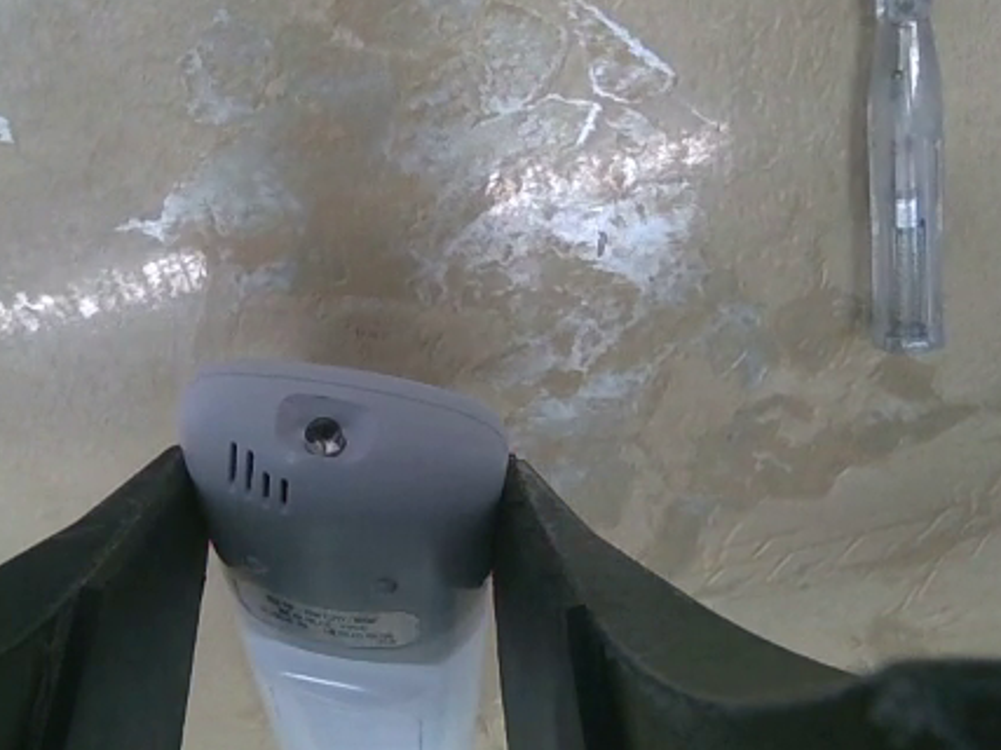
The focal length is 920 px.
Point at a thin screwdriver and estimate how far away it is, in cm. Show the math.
Location: (906, 99)
Edge pixels: (874, 49), (933, 48)
Apparent span = √((933 - 874)² + (49 - 48)²) = 59 px
True span ≈ 1.1 cm
Depth = focal length · true span / apparent span = 920 · 1.1 / 59 = 17.2 cm
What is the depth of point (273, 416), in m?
0.118
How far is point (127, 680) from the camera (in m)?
0.094
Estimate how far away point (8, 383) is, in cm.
18.5
